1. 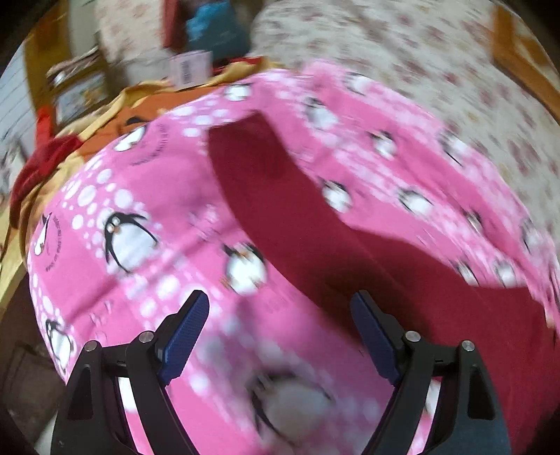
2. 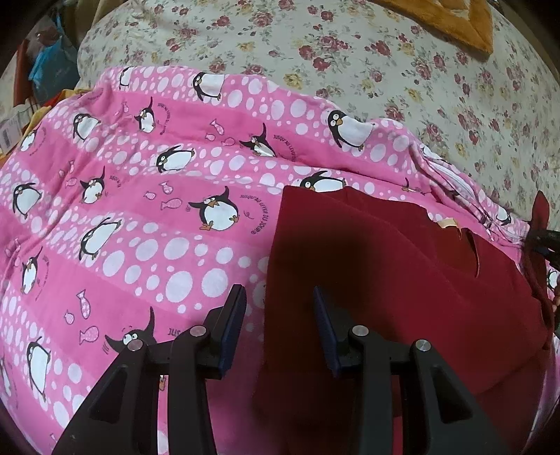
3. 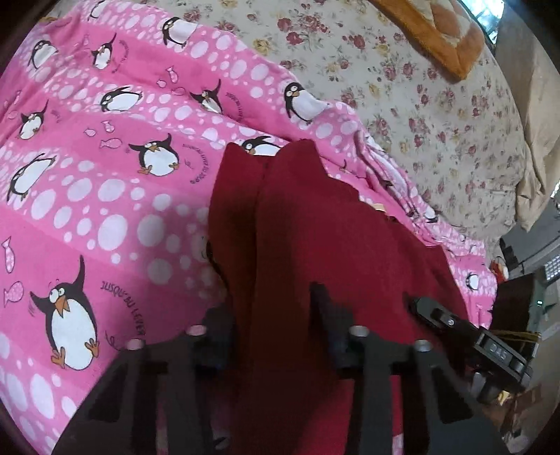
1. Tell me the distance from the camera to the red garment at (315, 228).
Approximately 0.134 m
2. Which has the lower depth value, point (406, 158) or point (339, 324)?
Point (339, 324)
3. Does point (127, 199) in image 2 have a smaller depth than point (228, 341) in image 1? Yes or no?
No
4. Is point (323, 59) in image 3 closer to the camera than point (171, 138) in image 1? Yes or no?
No
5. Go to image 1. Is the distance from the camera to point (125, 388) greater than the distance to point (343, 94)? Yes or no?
No
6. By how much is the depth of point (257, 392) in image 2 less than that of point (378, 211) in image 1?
0.129 m
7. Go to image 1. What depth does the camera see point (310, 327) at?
Approximately 0.129 m
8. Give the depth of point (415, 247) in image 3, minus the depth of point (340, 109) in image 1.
-0.051 m
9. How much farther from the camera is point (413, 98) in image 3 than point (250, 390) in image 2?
0.174 m
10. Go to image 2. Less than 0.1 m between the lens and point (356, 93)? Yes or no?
No
